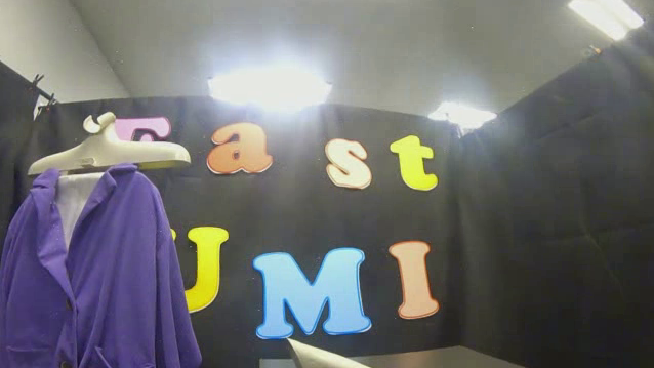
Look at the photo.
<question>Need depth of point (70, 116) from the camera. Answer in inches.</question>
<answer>Point (70, 116) lies at roughly 42.2in from the camera.</answer>
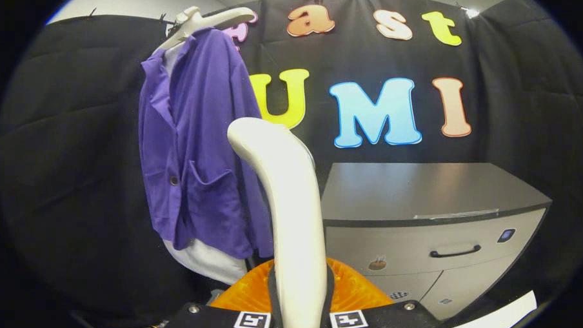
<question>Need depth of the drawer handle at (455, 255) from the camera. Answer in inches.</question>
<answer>The drawer handle at (455, 255) lies at roughly 9.9in from the camera.</answer>
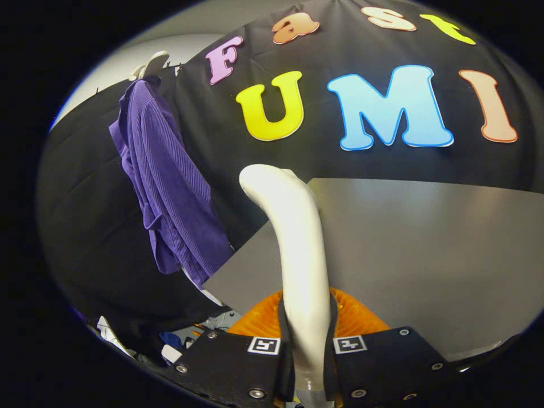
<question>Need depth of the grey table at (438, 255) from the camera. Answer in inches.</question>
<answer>The grey table at (438, 255) lies at roughly 4.9in from the camera.</answer>
